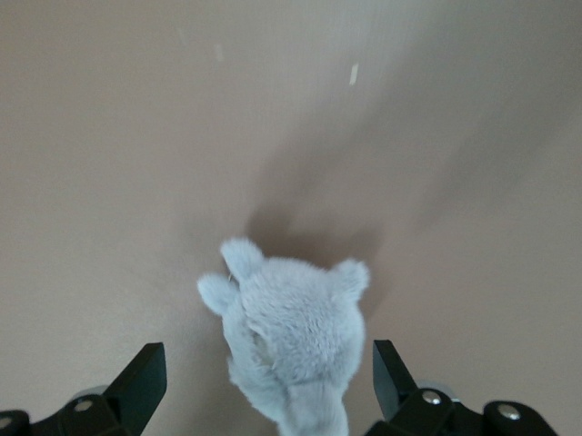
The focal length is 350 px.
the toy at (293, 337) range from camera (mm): 163
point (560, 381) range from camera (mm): 255
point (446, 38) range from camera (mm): 213
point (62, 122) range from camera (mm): 227
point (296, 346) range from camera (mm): 163
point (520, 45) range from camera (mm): 213
